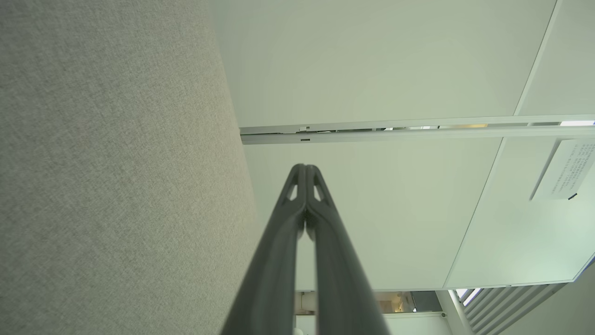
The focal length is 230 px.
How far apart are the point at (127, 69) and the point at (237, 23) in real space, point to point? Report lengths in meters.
0.602 meters
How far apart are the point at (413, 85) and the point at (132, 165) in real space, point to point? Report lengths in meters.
0.794 meters
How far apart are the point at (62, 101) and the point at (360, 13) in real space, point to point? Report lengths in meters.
0.722 meters
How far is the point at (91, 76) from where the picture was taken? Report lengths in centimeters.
15.0 centimeters
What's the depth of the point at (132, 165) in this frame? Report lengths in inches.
7.3 inches
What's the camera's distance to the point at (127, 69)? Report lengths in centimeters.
18.0 centimeters
